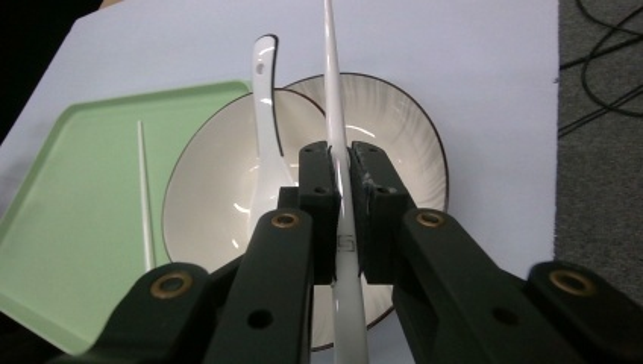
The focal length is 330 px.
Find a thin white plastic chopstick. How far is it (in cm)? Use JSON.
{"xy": [351, 349], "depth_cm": 8.0}
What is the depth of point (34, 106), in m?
0.594
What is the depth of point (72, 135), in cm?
46.3
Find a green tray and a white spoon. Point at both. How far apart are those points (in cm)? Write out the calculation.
Green tray: pixel (72, 255), depth ≈ 34.9 cm
White spoon: pixel (273, 178), depth ≈ 20.2 cm
Gap across the image ≈ 25.0 cm
Depth gap = 34.9 - 20.2 = 14.7 cm
Total distance = √(gap across the image² + depth gap²) = √(25.0² + 14.7²) = 29.0 cm
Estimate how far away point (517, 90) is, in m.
0.200
